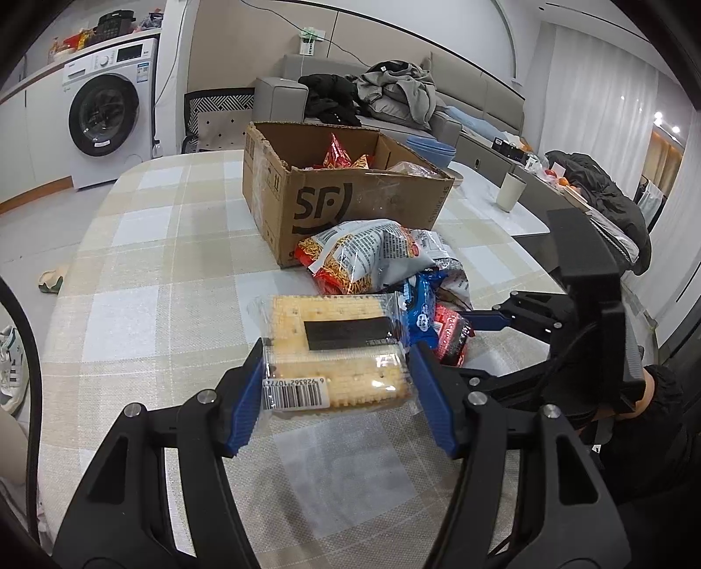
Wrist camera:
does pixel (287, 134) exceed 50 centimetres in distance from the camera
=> no
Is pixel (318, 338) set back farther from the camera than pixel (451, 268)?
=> no
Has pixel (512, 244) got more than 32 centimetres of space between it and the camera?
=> yes
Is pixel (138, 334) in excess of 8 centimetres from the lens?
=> yes
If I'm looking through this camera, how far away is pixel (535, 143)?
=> It's about 358.9 centimetres away.
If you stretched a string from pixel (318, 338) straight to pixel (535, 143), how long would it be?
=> I get 552.5 centimetres.
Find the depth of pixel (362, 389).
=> I'd estimate 10.2 centimetres.
